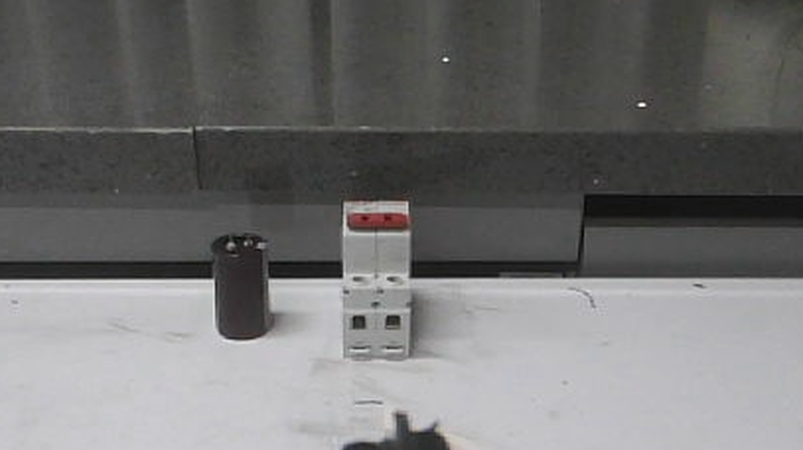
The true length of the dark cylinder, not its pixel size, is 5.6 cm.
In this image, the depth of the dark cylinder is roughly 51.0 cm.
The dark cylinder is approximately 2.7 cm in width.
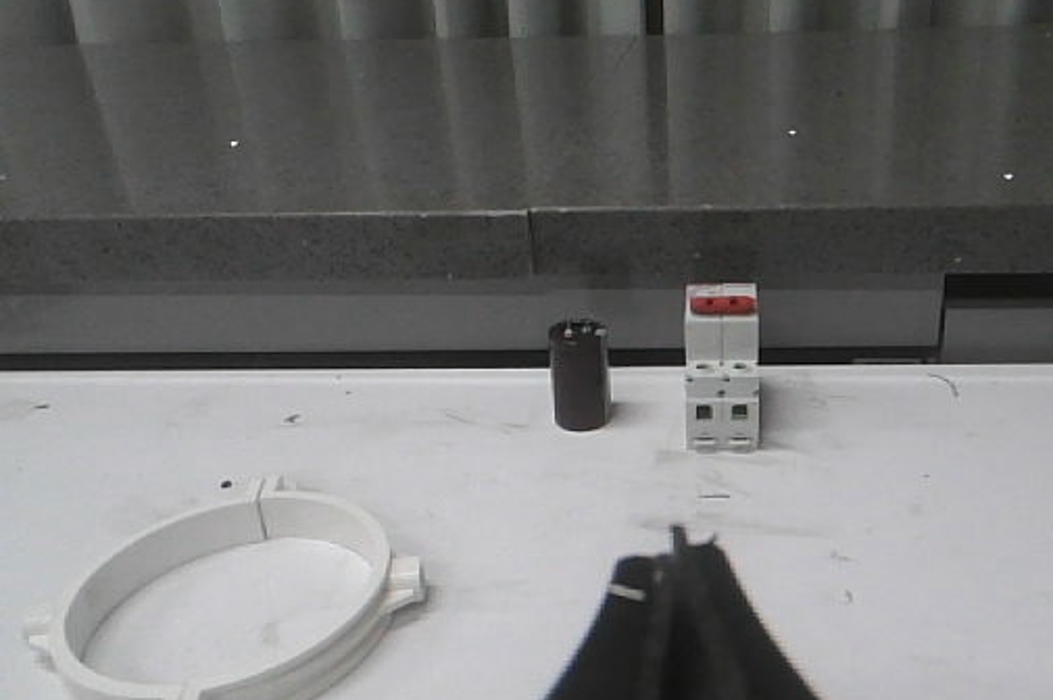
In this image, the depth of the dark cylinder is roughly 51.4 cm.
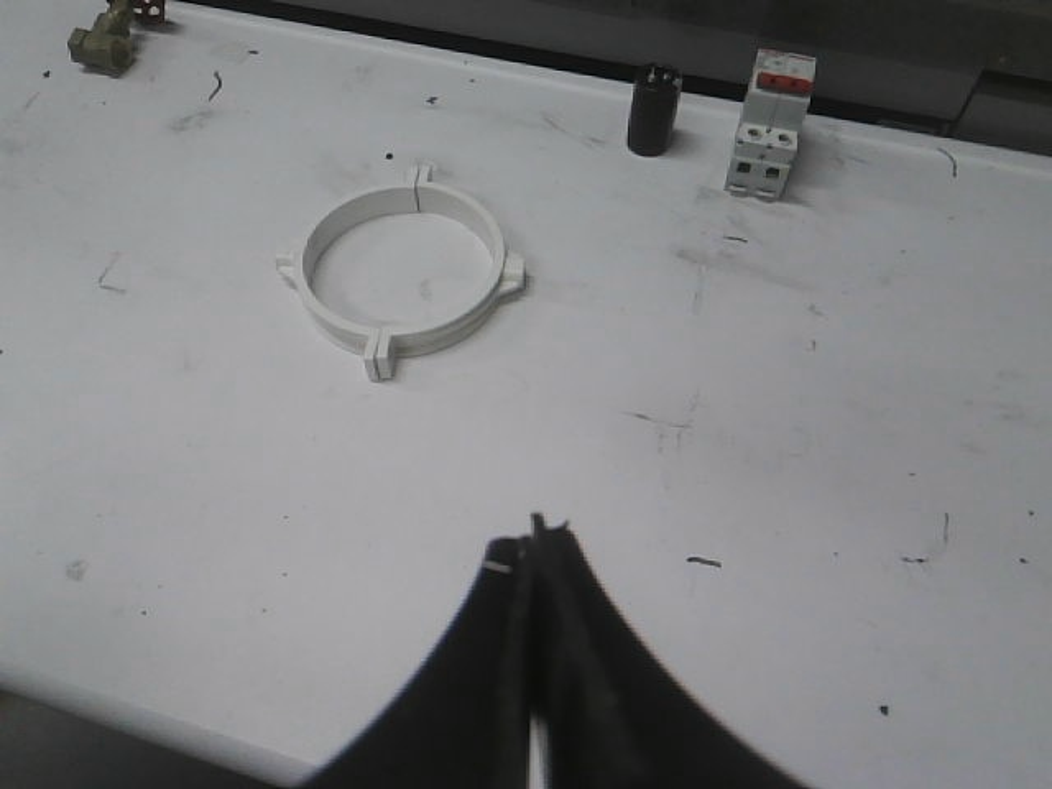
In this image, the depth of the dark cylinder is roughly 51.3 cm.
